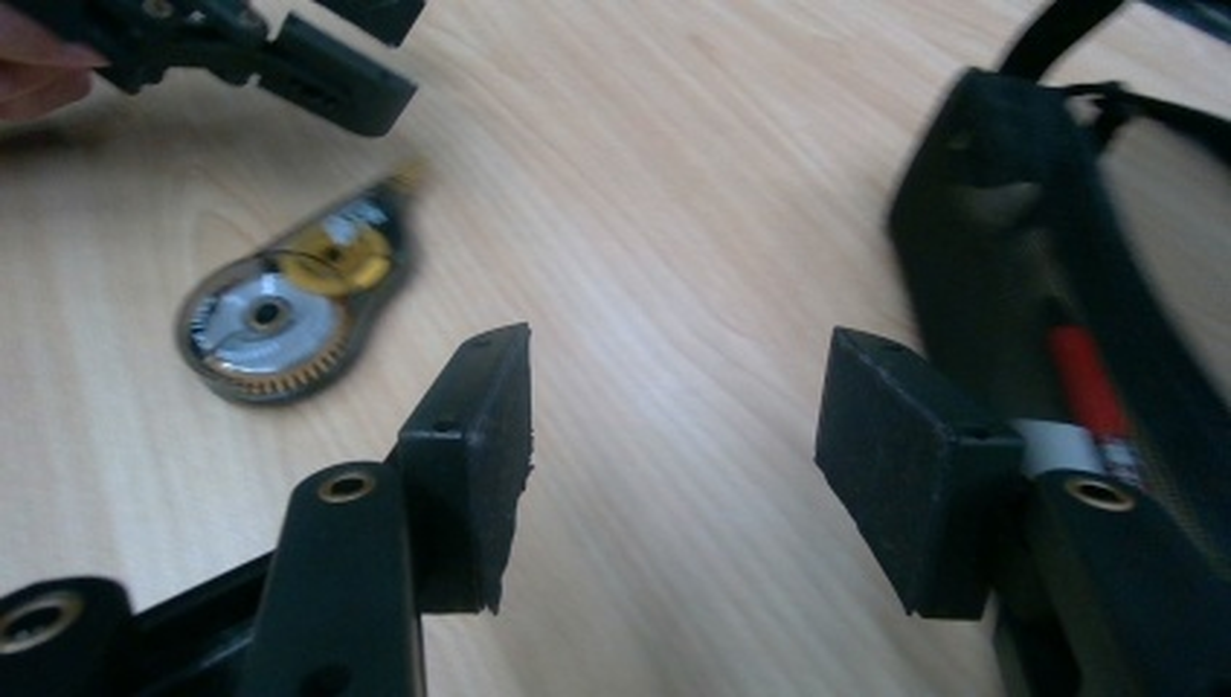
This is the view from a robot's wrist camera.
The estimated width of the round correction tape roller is four centimetres.
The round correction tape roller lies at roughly eighteen centimetres from the camera.
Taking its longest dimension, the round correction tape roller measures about seven centimetres.
